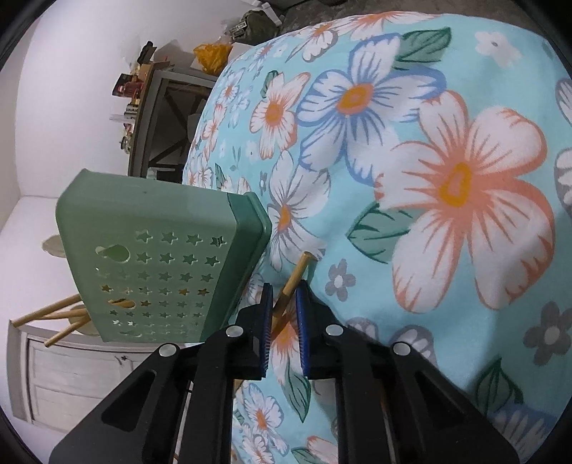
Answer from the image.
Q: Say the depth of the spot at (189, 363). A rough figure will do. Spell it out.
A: seven centimetres
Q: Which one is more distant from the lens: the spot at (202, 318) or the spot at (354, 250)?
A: the spot at (202, 318)
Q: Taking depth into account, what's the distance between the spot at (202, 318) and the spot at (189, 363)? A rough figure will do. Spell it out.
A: fourteen centimetres
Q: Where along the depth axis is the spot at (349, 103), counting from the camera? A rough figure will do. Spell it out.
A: eight centimetres
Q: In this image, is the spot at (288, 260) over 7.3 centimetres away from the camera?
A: yep
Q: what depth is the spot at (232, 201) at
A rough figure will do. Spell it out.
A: sixteen centimetres
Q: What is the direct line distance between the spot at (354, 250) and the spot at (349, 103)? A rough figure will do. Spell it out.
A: six centimetres
